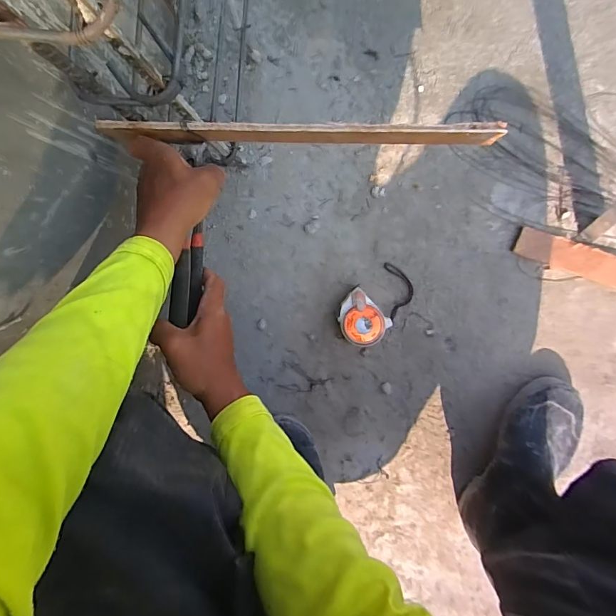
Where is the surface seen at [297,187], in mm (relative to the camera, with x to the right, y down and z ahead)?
(-19, -187, 593)

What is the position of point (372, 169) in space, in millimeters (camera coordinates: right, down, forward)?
(94, -210, 589)

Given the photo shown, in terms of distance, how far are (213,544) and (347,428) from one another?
1.206 feet

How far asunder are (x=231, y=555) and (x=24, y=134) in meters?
0.343

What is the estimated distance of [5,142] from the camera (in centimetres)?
25.2

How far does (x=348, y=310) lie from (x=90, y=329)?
1.280 feet

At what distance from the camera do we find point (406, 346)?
24.61 inches

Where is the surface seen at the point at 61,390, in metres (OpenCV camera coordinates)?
(-0.144, 0.047, 0.227)

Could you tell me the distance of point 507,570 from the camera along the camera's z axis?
47.3 cm

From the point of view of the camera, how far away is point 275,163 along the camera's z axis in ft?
1.927

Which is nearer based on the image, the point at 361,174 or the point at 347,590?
the point at 347,590

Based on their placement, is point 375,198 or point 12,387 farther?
point 375,198

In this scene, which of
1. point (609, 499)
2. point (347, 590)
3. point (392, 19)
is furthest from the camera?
point (392, 19)

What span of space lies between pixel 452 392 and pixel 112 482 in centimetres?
49.2

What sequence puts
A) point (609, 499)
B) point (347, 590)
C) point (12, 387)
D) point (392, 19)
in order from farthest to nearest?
point (392, 19)
point (609, 499)
point (347, 590)
point (12, 387)

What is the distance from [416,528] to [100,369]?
577 mm

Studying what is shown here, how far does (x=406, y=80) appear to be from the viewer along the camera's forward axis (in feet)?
1.860

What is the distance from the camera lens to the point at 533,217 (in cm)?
58.8

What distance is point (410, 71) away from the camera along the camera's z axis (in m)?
0.566

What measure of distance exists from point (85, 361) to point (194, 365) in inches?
5.23

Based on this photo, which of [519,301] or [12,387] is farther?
[519,301]

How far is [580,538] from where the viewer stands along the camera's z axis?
0.450m

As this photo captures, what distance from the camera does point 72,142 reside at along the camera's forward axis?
0.328m
